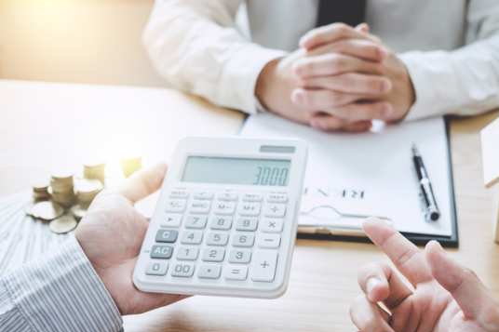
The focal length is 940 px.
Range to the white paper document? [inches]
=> The camera is 38.9 inches from the white paper document.
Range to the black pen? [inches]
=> The camera is 37.4 inches from the black pen.
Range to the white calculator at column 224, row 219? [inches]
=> The camera is 32.5 inches from the white calculator at column 224, row 219.
